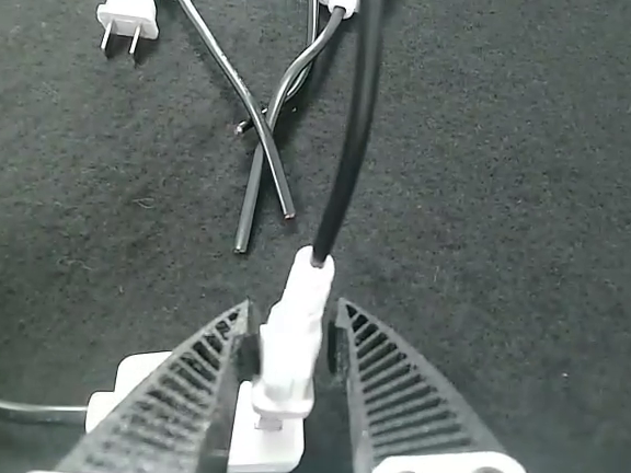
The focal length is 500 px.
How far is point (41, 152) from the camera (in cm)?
19.0
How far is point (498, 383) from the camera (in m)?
0.15
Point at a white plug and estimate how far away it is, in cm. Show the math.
Pixel: (121, 16)
Opposite edges: (104, 27), (157, 27)
Size in pixels = 157 - 104 = 53 px
True size ≈ 2.2 cm
Depth = focal length × true size / size in pixels = 500 × 2.2 / 53 = 20.8 cm
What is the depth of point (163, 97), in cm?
20.5
